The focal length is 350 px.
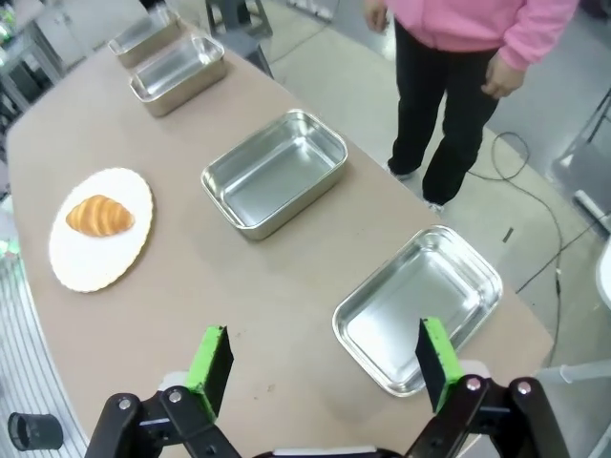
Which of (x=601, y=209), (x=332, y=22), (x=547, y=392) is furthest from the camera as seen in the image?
(x=332, y=22)

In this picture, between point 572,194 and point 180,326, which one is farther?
point 572,194

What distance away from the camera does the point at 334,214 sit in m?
0.469

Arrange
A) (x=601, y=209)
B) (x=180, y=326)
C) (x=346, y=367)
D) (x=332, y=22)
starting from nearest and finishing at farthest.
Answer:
(x=346, y=367)
(x=180, y=326)
(x=601, y=209)
(x=332, y=22)

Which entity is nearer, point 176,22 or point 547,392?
point 176,22

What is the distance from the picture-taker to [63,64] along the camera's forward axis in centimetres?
209.5

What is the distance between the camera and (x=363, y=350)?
1.278 ft

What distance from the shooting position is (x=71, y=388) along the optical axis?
15.82 inches

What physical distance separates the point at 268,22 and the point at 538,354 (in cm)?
264.0

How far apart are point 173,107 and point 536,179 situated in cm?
162.5

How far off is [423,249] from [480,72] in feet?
1.932

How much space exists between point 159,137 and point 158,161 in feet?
0.186

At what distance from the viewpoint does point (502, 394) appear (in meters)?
0.087

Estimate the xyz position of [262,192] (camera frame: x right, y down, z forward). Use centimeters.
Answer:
(-6.4, -6.4, 49.5)

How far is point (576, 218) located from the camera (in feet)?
4.322

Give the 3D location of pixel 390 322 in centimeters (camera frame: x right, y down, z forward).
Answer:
(10.3, 10.6, 40.0)

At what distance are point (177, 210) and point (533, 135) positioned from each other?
1.844 metres

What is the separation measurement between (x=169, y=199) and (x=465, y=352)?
47.8 cm

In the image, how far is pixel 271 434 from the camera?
1.184ft

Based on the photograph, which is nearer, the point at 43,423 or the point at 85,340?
the point at 85,340

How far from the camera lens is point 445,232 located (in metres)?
0.385

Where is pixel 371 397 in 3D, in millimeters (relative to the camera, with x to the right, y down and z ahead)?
(77, 189, 368)

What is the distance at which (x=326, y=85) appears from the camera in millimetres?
1870
